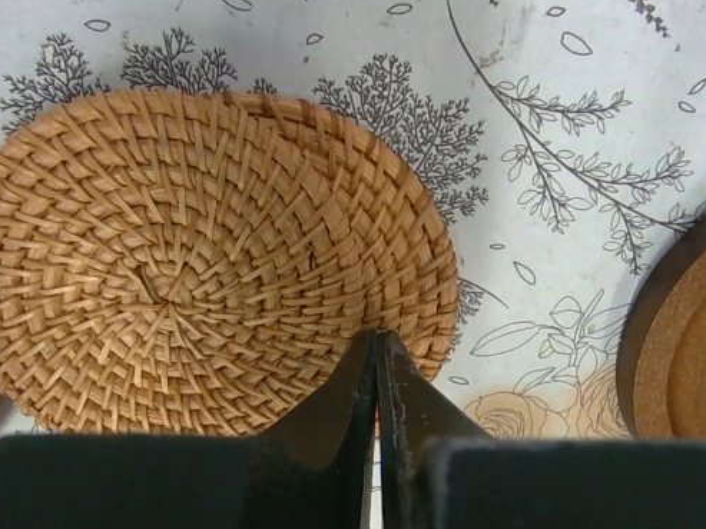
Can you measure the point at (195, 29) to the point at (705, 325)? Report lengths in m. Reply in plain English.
The distance is about 0.151 metres.

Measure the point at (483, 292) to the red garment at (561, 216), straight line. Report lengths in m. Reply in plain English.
The camera can't see the red garment from here.

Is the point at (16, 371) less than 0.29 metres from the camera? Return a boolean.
true

